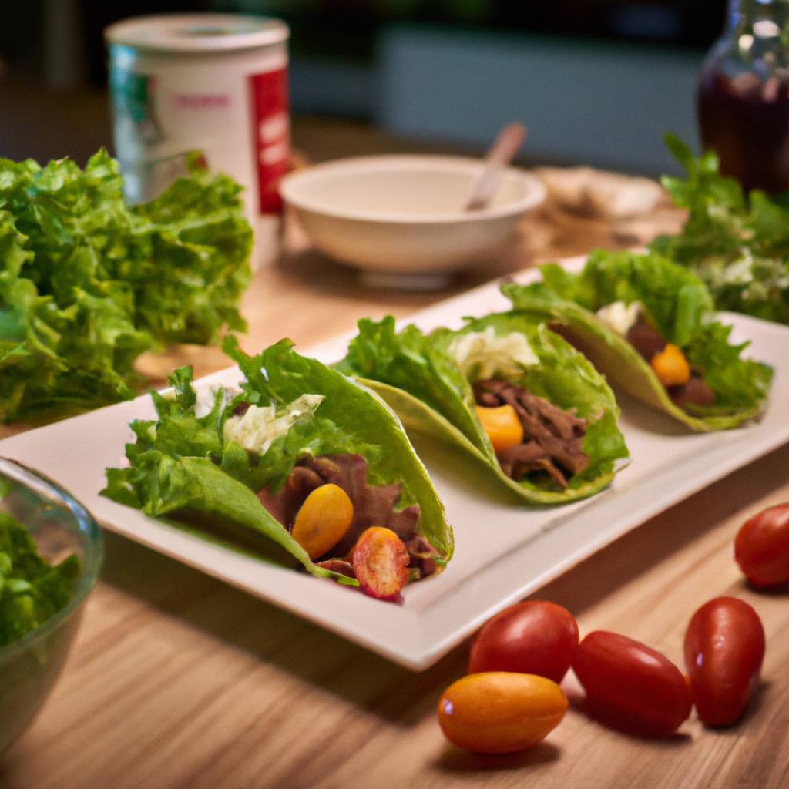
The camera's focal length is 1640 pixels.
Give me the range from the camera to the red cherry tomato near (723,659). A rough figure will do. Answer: Roughly 521mm
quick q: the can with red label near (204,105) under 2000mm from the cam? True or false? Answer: True
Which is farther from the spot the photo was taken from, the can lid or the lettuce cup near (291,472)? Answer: The can lid
